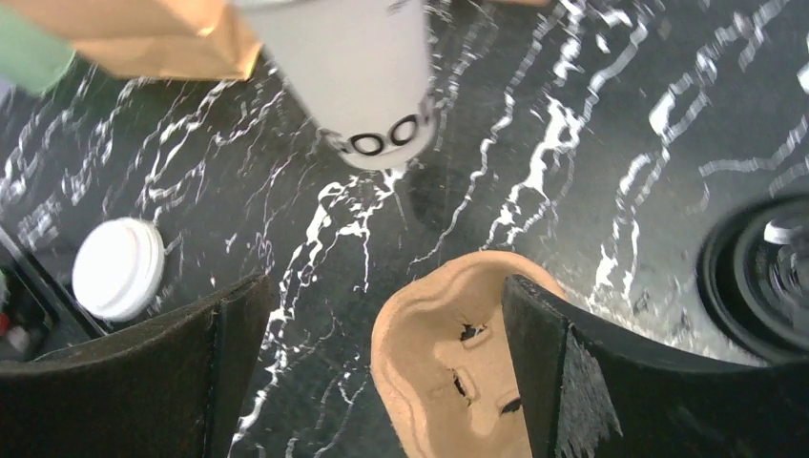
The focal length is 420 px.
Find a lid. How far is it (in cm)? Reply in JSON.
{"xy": [119, 258], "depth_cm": 35.7}
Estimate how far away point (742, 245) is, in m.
0.198
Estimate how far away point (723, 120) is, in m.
0.231
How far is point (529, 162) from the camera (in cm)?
26.7
